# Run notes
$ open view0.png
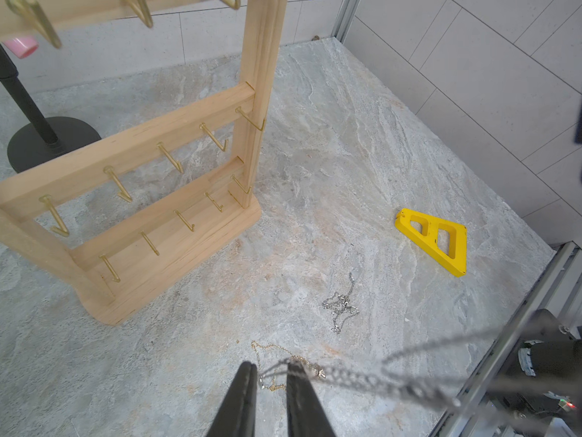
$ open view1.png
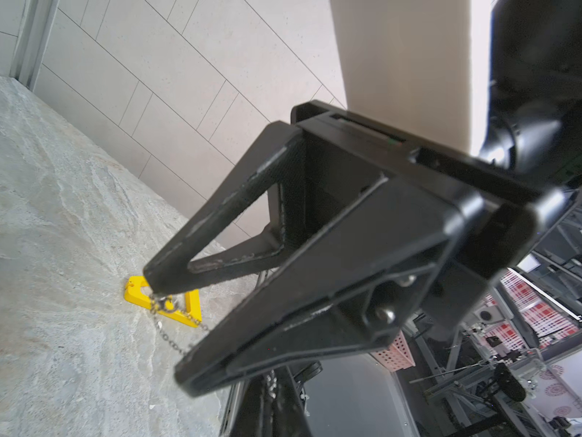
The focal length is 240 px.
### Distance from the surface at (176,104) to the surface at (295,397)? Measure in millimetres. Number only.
629

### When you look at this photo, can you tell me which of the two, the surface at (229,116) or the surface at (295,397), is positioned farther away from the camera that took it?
surface at (229,116)

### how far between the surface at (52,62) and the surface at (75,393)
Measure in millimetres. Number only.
656

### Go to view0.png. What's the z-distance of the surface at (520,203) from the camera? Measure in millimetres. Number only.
569

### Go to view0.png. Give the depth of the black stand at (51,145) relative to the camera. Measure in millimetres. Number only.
319

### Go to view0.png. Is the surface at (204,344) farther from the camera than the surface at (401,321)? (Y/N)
N.

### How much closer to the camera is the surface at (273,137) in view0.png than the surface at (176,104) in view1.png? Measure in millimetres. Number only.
95

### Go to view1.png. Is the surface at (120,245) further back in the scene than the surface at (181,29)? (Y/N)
N.

